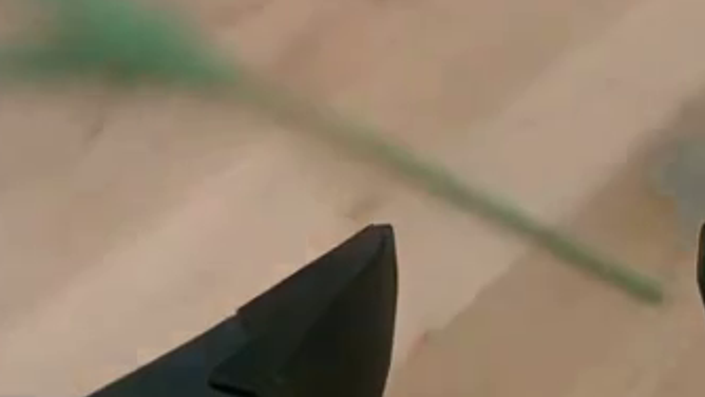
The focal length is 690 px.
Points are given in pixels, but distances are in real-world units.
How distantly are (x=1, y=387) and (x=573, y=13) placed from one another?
0.25 metres

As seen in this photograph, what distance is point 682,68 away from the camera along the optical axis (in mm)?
280

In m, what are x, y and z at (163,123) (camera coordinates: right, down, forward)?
(-0.067, -0.028, 0.265)

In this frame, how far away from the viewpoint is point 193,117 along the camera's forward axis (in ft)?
0.87

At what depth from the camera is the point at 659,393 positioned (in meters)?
0.25

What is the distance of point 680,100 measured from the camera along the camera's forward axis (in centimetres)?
27.7

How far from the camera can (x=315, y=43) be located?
274mm

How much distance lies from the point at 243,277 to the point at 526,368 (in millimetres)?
108

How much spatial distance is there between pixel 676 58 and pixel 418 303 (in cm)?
15.7

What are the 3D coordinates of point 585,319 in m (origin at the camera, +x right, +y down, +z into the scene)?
(0.090, 0.047, 0.257)

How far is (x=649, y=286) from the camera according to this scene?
0.26 metres

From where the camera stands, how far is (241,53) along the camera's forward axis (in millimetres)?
272

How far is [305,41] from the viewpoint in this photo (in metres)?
0.27

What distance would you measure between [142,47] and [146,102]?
0.82 inches

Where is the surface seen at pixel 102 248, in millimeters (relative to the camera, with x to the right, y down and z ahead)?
(-84, 16, 255)

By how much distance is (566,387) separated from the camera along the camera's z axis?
0.825ft

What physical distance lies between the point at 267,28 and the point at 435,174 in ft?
0.29
